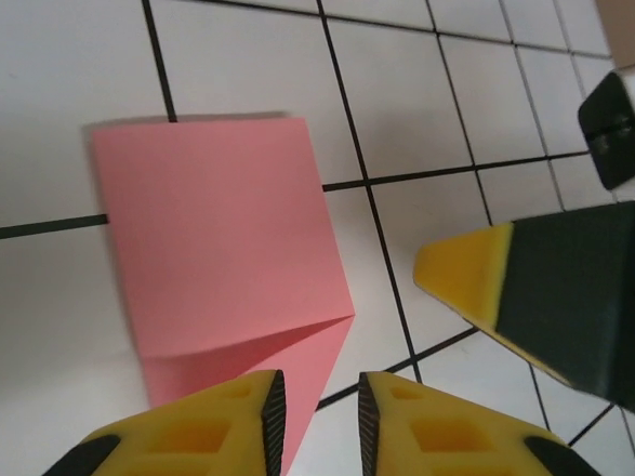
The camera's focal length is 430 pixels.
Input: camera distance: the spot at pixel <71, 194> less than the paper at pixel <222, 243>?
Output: Yes
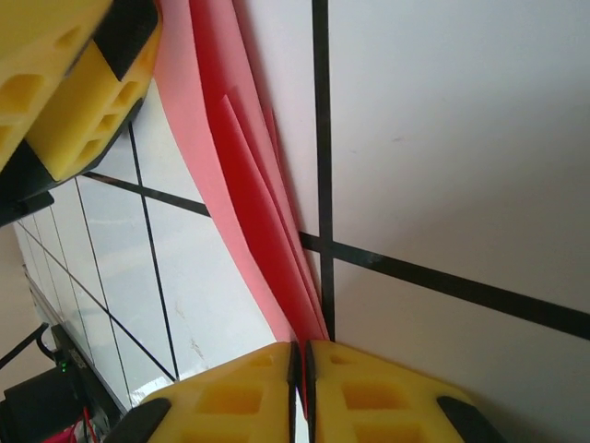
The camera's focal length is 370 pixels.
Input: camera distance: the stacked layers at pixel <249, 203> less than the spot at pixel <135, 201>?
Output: Yes
